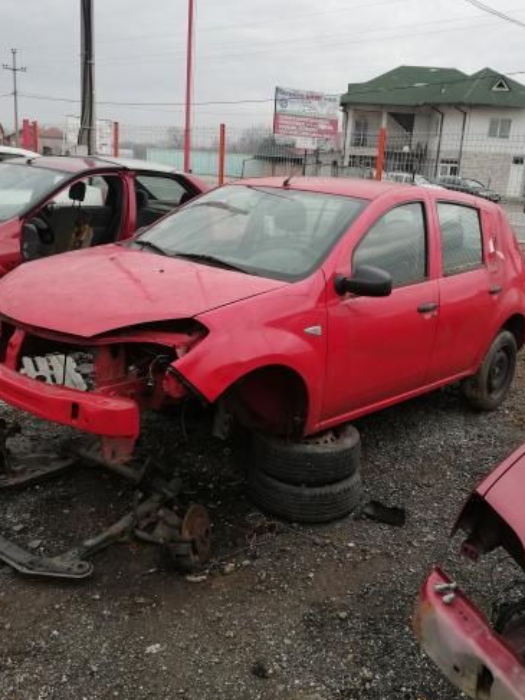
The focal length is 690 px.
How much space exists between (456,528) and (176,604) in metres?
1.36

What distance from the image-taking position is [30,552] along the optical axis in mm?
3371

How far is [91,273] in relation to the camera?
371 cm

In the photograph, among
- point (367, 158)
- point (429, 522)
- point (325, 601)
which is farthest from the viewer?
point (367, 158)

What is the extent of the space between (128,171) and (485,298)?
3433 millimetres

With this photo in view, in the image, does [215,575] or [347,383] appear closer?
[215,575]

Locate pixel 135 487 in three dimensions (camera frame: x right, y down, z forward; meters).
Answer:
(-0.69, 0.75, 3.79)

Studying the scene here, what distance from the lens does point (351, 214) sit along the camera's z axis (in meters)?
4.02

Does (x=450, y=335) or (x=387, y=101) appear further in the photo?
(x=387, y=101)

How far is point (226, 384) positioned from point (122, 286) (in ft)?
2.66

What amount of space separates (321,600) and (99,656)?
3.25 ft

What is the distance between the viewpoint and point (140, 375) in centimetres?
335

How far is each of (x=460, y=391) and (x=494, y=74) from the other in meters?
43.0

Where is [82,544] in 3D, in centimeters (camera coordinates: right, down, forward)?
(-84, 91, 326)

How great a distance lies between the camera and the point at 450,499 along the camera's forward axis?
415 cm

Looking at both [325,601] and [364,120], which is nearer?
[325,601]

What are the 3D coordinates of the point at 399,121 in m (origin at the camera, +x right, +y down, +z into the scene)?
(9.04, -15.14, 45.05)

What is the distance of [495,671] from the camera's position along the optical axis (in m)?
1.82

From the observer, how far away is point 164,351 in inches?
132

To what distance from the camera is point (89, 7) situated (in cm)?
1176

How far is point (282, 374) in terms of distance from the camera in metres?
3.59

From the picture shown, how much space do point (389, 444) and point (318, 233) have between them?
5.65 feet

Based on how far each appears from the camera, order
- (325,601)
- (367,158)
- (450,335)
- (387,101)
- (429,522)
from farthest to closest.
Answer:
(387,101)
(367,158)
(450,335)
(429,522)
(325,601)
